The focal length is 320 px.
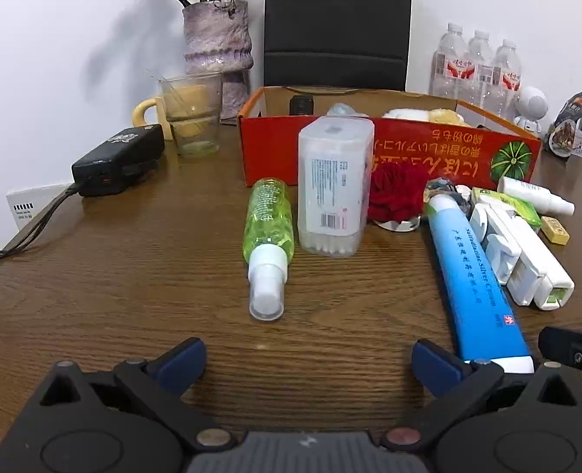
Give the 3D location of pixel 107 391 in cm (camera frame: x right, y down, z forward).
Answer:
(-5.6, 4.5, 7.8)

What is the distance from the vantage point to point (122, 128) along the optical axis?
71.2 cm

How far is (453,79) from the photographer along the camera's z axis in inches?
21.62

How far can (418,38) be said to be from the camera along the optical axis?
0.55 m

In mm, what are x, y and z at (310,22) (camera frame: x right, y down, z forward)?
(28, -373, 473)

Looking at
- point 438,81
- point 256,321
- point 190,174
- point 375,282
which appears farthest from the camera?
point 438,81

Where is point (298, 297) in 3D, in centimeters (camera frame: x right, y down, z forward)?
(0.4, 3.5, 18.7)

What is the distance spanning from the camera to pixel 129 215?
0.923 ft

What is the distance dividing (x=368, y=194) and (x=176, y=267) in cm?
14.5

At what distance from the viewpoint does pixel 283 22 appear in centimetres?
47.5

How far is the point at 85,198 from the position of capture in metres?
0.33

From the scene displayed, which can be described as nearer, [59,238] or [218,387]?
[218,387]

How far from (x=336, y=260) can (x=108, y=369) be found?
6.19 inches

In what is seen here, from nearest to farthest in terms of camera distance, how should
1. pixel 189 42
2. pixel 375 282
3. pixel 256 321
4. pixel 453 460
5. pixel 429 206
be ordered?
pixel 453 460 < pixel 256 321 < pixel 375 282 < pixel 429 206 < pixel 189 42

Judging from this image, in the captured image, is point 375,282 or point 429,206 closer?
point 375,282

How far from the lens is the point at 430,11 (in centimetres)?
51.0

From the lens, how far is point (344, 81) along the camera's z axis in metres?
0.53

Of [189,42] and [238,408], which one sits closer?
[238,408]

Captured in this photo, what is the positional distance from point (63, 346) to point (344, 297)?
0.17m

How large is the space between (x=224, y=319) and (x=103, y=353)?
2.93 inches

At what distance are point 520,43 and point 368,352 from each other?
0.78m

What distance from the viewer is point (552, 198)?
0.26 metres

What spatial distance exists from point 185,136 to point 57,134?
2.133 feet
